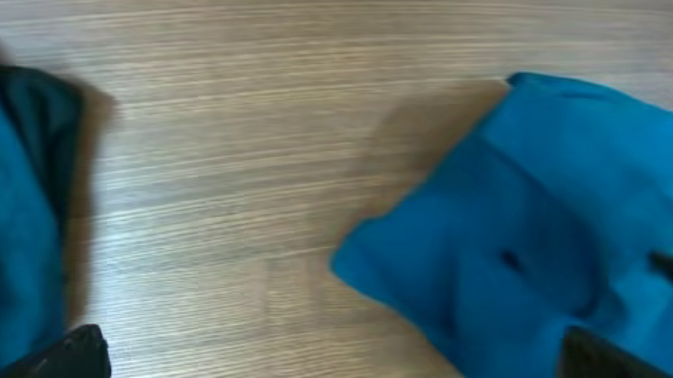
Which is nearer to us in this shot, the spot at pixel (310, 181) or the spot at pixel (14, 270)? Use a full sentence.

In the comparison between the spot at pixel (310, 181) and the spot at pixel (14, 270), the closer to the camera is the spot at pixel (14, 270).

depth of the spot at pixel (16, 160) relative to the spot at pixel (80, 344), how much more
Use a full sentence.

The front-to-back separation from the spot at pixel (80, 344) back to the spot at pixel (16, 160) is 153mm.

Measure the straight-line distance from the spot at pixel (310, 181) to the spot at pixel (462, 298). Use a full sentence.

The segment joining the spot at pixel (310, 181) and the spot at pixel (462, 298) has a length of 123mm.

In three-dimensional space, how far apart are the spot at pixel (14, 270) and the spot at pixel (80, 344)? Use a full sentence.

The spot at pixel (80, 344) lies at a distance from the spot at pixel (14, 270) of about 195mm.

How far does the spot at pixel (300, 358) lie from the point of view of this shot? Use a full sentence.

The scene depth at the spot at pixel (300, 358) is 308mm.

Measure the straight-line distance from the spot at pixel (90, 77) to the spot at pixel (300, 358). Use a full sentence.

The spot at pixel (300, 358) lies at a distance from the spot at pixel (90, 77) of about 226mm.

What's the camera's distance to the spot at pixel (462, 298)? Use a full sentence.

The spot at pixel (462, 298) is at a depth of 282mm.

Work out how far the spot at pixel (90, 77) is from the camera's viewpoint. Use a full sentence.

The z-distance from the camera to the spot at pixel (90, 77) is 290mm.

